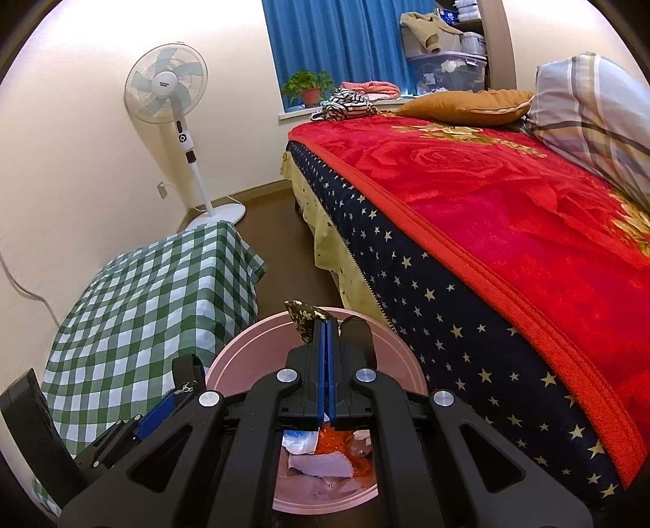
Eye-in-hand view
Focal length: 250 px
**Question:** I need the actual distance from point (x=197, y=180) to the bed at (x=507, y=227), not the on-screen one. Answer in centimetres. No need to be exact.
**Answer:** Just about 144 centimetres.

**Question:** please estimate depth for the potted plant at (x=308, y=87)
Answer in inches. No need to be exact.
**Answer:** 55 inches, roughly.

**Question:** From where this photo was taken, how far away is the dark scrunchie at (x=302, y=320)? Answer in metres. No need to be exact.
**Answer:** The camera is 0.13 metres from the dark scrunchie at (x=302, y=320).

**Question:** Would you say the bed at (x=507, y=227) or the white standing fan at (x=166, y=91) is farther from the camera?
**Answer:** The white standing fan, by depth.

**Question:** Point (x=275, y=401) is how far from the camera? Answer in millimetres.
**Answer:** It's about 67 millimetres away.

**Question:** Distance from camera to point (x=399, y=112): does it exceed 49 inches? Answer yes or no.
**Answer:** No.

